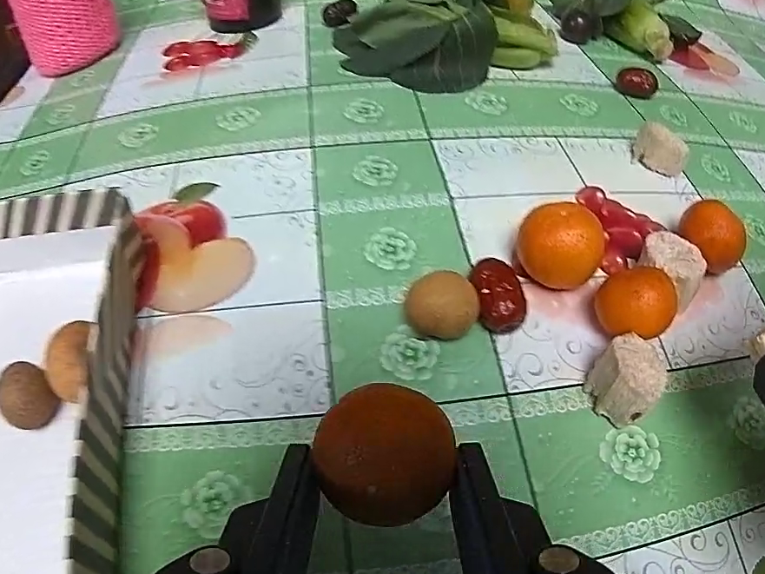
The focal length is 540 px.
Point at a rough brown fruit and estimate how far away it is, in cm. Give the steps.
Position in the image: (386, 446)
Edge pixels: (312, 455), (454, 455)
Apparent size = 454 - 312 = 142 px
Physical size: about 3.0 cm
Depth = focal length * physical size / apparent size = 540 * 3.0 / 142 = 11.4 cm
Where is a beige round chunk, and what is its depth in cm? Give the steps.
Position in the image: (439, 305)
Edge pixels: (404, 304), (478, 304)
Apparent size = 478 - 404 = 74 px
Physical size: about 2.5 cm
Depth = focal length * physical size / apparent size = 540 * 2.5 / 74 = 18.2 cm
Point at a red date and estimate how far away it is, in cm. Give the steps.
Position in the image: (492, 278)
Edge pixels: (489, 258), (508, 331)
Apparent size = sqrt((508 - 489)^2 + (331 - 258)^2) = 75 px
Physical size: about 2.7 cm
Depth = focal length * physical size / apparent size = 540 * 2.7 / 75 = 19.4 cm
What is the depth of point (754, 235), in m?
0.225
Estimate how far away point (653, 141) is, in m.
0.237
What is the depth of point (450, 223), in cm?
22.1
